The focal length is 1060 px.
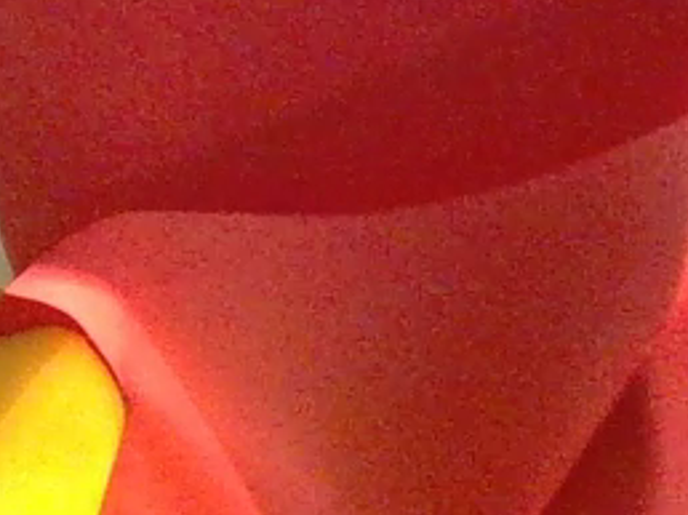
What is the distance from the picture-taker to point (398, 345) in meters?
0.08

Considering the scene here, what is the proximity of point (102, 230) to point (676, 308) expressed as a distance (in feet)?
0.18

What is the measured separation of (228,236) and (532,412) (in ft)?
0.10

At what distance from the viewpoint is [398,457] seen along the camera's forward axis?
0.274 ft

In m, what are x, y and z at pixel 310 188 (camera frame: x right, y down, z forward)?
(-0.003, -0.005, 0.081)

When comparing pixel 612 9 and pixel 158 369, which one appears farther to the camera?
pixel 158 369

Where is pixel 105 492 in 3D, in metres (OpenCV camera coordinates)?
(-0.025, 0.024, 0.107)

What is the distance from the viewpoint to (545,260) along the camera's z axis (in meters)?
0.07

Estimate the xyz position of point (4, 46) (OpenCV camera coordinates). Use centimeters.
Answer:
(-3.3, -2.1, 10.2)

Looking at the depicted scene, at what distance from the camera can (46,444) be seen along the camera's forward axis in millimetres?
97

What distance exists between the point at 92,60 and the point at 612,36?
0.165ft

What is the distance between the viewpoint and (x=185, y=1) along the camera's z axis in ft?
0.28

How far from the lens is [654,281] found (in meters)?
0.06

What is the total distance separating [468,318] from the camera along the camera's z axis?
2.94 inches

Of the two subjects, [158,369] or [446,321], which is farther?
[158,369]

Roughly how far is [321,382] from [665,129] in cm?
3.7

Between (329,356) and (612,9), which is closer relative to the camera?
(612,9)

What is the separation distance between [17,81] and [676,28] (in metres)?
0.07

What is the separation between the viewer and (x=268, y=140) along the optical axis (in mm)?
83

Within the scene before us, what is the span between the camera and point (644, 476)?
0.07m
